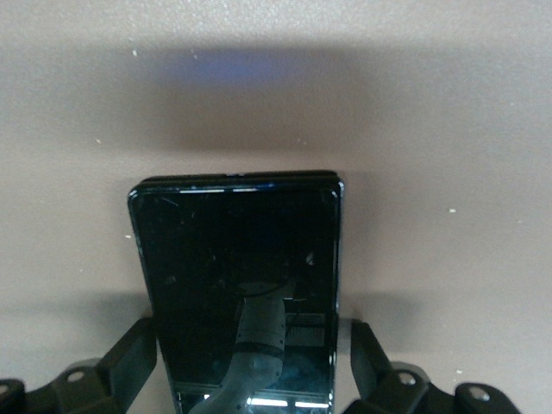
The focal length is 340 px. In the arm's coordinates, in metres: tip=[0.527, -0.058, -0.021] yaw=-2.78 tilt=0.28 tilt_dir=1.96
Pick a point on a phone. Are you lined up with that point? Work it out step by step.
Phone: at (238, 249)
Where the gripper would land: (256, 329)
Gap right in the picture ≈ -0.003 m
Gap up in the picture ≈ 0.060 m
Picture right, in the arm's axes = (cos(yaw), sin(yaw)) = (cos(-2.78), sin(-2.78)) = (-0.935, -0.354)
Picture up, in the arm's axes = (-sin(yaw), cos(yaw)) = (0.354, -0.935)
Move = gap right × picture right + gap up × picture up = -0.003 × (-0.935, -0.354) + 0.060 × (0.354, -0.935) = (0.024, -0.055) m
New position = tip + move = (0.527, -0.058) + (0.024, -0.055) = (0.551, -0.113) m
Distance to move = √(0.024² + (-0.055)²) = 0.060 m
Lined up (within 0.02 m)? 0.060 ≥ 0.02, so no
